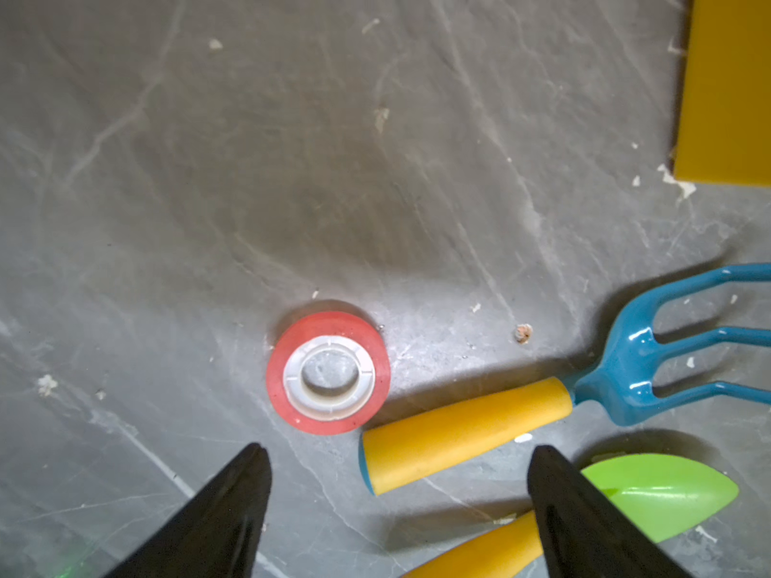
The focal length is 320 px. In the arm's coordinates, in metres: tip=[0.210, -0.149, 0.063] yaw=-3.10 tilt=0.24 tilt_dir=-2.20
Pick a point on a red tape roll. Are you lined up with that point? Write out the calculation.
Red tape roll: at (336, 323)
Spot straight below the gripper: (376, 366)
Gap right in the picture: about -0.017 m
Gap up in the picture: about 0.019 m
Picture right, in the arm's axes = (cos(yaw), sin(yaw)) = (cos(-3.10), sin(-3.10)) = (-0.999, -0.042)
Picture up, in the arm's axes = (-sin(yaw), cos(yaw)) = (0.042, -0.999)
Move = gap right * picture right + gap up * picture up = -0.017 * (-0.999, -0.042) + 0.019 * (0.042, -0.999) = (0.018, -0.018) m
New position = tip + move = (0.210, -0.149) + (0.018, -0.018) = (0.228, -0.167) m
Distance to move = sqrt(0.018^2 + (-0.018)^2) = 0.025 m
Lined up (within 0.02 m)? 0.025 >= 0.02, so no
